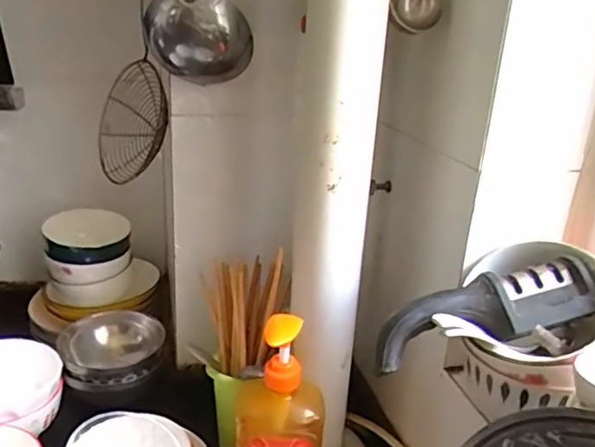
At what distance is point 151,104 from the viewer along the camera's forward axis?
2.582 ft

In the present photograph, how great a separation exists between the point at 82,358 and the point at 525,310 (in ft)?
1.85

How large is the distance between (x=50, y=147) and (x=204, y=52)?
0.57 m

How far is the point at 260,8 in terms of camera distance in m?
0.78

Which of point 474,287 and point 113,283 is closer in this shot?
point 474,287

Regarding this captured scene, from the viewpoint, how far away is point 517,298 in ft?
1.64

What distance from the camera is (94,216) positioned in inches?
36.50

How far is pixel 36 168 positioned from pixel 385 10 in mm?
809

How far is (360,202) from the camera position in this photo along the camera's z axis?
2.093ft

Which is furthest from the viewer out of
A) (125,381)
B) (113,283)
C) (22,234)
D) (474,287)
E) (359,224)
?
(22,234)

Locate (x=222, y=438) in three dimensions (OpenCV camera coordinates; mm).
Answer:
(-94, 269, 705)

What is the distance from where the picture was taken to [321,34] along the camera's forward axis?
54.7 cm

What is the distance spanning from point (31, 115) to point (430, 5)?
822mm

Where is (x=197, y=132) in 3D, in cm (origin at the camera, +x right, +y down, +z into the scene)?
(-15.1, -13.7, 85.6)

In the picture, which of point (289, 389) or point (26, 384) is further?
point (26, 384)

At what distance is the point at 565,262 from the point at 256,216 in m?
0.50

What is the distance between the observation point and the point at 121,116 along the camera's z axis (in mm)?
808

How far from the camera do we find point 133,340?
0.82m

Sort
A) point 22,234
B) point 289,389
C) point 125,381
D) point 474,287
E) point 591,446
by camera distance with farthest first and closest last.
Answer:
point 22,234 → point 125,381 → point 289,389 → point 474,287 → point 591,446

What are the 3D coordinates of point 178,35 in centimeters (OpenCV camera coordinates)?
(-13.9, -21.9, 66.1)

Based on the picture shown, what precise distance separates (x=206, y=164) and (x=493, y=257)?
50.0 centimetres

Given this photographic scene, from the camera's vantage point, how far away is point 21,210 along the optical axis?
1.08m

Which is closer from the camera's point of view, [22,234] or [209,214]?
[209,214]
